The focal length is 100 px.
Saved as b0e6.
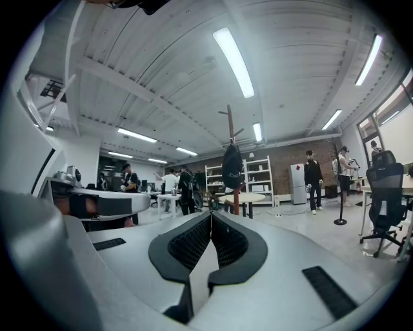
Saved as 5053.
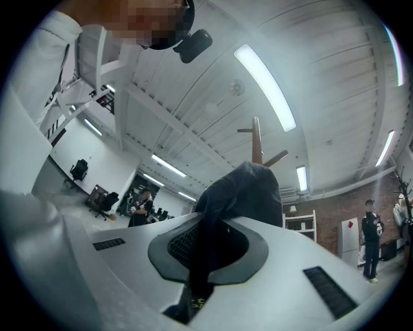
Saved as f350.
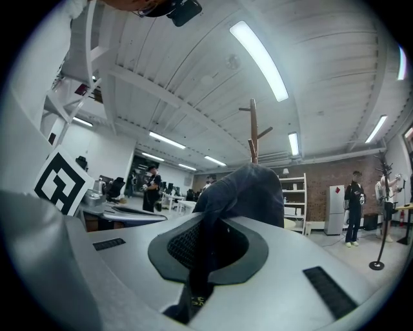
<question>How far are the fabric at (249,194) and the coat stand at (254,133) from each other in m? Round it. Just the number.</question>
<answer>0.4</answer>
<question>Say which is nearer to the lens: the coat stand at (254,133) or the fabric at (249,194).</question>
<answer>fabric</answer>
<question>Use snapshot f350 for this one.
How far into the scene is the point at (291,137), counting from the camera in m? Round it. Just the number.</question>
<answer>1.8</answer>
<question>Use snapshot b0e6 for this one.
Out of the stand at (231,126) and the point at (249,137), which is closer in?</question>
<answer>stand at (231,126)</answer>
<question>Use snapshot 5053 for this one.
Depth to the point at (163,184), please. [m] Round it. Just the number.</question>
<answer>4.6</answer>
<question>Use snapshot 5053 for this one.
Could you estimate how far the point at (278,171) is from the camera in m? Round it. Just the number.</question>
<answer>2.3</answer>
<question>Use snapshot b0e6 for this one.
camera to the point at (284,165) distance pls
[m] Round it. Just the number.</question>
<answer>3.5</answer>
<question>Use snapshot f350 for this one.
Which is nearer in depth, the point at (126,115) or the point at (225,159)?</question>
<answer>point at (126,115)</answer>
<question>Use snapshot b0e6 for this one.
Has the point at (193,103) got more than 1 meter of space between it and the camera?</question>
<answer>yep</answer>
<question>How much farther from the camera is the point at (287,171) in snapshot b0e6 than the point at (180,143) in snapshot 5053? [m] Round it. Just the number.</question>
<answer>0.9</answer>
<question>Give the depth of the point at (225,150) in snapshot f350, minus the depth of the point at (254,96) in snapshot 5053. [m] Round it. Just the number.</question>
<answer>2.7</answer>
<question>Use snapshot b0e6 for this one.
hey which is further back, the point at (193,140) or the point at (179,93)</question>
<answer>point at (193,140)</answer>
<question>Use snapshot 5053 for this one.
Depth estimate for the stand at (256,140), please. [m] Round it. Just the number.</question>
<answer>0.3</answer>
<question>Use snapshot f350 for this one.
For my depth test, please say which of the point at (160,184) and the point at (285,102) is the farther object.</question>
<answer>point at (160,184)</answer>
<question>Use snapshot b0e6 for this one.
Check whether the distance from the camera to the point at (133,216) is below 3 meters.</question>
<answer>yep</answer>
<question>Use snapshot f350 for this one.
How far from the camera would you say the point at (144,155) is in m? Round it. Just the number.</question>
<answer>4.7</answer>
